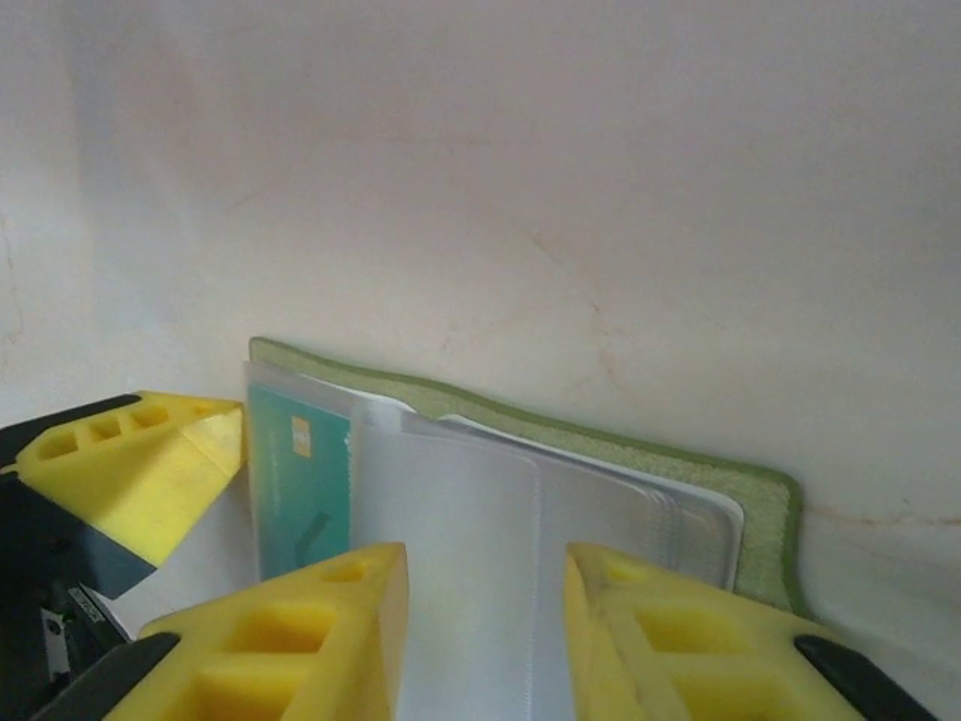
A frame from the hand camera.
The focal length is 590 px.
**How much does the wrist need to advance for the fingertips to be even with the teal credit card, in inches? Return JSON.**
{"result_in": 2.9}

**Is the closest approach of the TCP's axis to the teal credit card within 1 inch? Return JSON.**
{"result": false}

